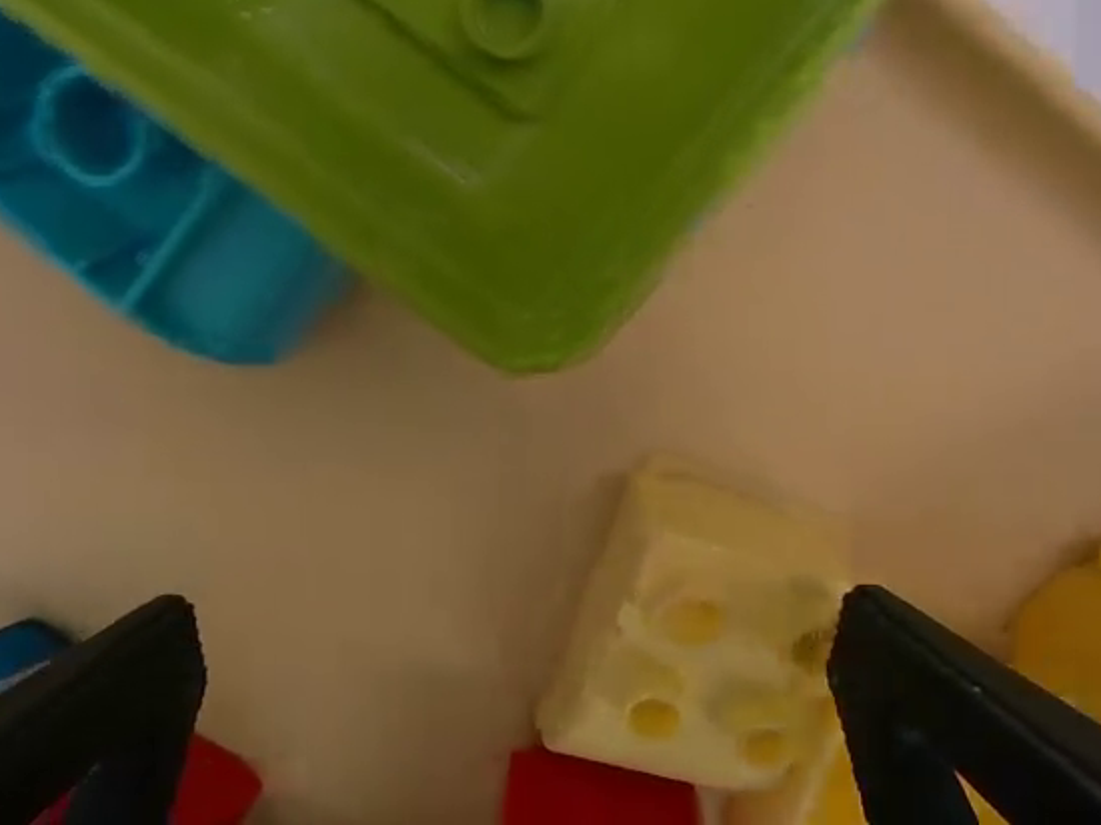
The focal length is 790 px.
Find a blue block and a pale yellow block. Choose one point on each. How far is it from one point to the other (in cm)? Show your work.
Blue block: pixel (149, 223), depth ≈ 9.6 cm
Pale yellow block: pixel (691, 673), depth ≈ 11.1 cm
Difference across the image ≈ 9.3 cm
Depth difference = 11.1 − 9.6 = 1.5 cm
Distance = √(difference across the image² + depth difference²) = √(9.3² + 1.5²) = 9.4 cm
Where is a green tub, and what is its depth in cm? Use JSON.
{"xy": [495, 75], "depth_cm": 8.4}
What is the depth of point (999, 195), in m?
0.104
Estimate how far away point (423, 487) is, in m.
0.127
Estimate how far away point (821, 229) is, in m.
0.108
